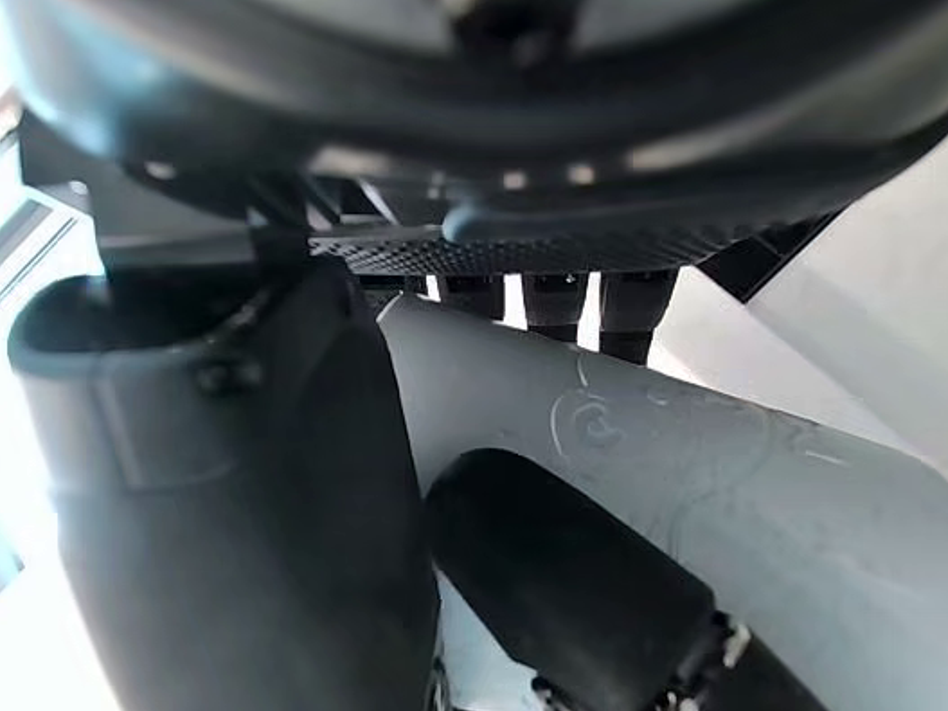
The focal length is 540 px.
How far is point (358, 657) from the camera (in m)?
0.061
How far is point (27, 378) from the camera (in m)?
0.044
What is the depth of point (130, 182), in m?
0.049
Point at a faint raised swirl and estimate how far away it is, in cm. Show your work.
Pixel: (594, 422)
Edges: (575, 389), (592, 450)
Apparent size = √((592 - 575)² + (450 - 389)²) = 63 px
Actual size ≈ 1.1 cm
Depth = focal length × actual size / apparent size = 540 × 1.1 / 63 = 9.4 cm
